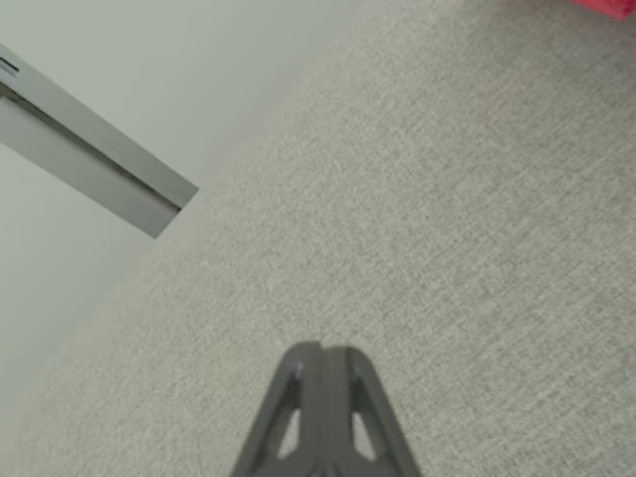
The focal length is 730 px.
If I'm looking through this camera, how far away is the spot at [326, 364]? Round it. Reply in plain English.
Answer: It's 10 centimeters away.
Estimate how far the spot at [136, 427] lies from the spot at [302, 268] in the physical scene. Round it. Reply in plain English.
Answer: Roughly 11 centimeters in a straight line.
Need depth of the spot at [3, 317] from the camera. Round it. Reply in plain English.
Answer: Roughly 77 centimeters.
distance from camera to the spot at [9, 221]? Round it. Reply in plain English.
Answer: It's roughly 71 centimeters from the lens.
What depth does the camera see the spot at [302, 268] at? Round it. Reply in plain English.
Answer: The depth is 29 centimeters.
I need to know which of the spot at [136, 427] and the spot at [27, 460] is farther from the camera. Reply in plain English.
Answer: The spot at [27, 460] is further.
How far into the scene is the spot at [178, 175], counting from the camera? Round it. Reply in plain English.
Answer: It's 76 centimeters away.
The spot at [178, 175] and the spot at [27, 460]: distance? Round it. Reply in plain English.
Answer: About 41 centimeters apart.
